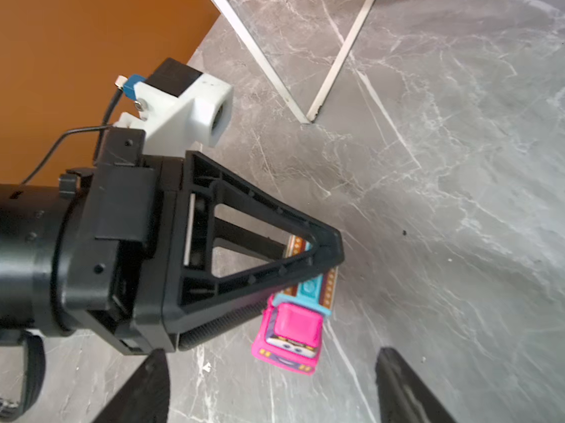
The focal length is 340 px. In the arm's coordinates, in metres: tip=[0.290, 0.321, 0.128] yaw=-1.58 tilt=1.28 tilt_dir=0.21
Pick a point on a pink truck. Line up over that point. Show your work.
Pink truck: pixel (289, 334)
Where the gripper would land: (405, 421)
Gap right in the picture ≈ -0.018 m
Gap up in the picture ≈ 0.023 m
Picture right, in the arm's axes = (cos(yaw), sin(yaw)) = (cos(-1.58), sin(-1.58)) = (-0.009, -1.000)
Picture up, in the arm's axes = (-sin(yaw), cos(yaw)) = (1.000, -0.009)
Move = gap right × picture right + gap up × picture up = -0.018 × (-0.009, -1.000) + 0.023 × (1.000, -0.009) = (0.023, 0.018) m
Goal = tip + move = (0.290, 0.321) + (0.023, 0.018) = (0.313, 0.339) m
Length of the move = √(0.023² + 0.018²) = 0.029 m
Lined up already (within 0.02 m)? 0.029 ≥ 0.02, so no
